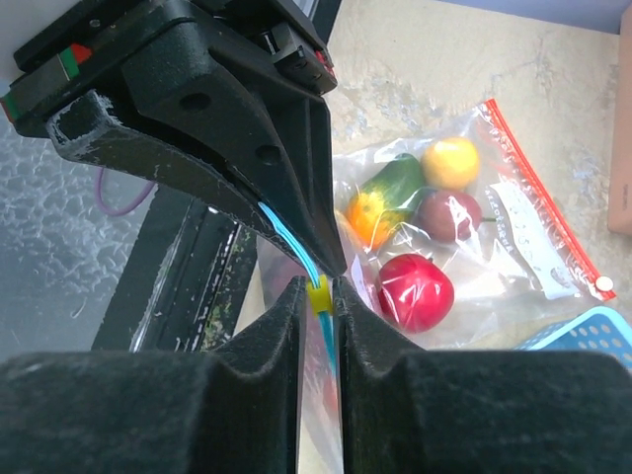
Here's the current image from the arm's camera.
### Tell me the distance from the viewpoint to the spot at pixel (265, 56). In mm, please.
124 mm.

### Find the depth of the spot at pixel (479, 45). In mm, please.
Depth: 526 mm.

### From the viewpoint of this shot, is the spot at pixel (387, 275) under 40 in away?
yep

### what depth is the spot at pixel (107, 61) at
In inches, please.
3.5 in or so.

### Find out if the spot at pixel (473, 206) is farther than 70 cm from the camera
nope

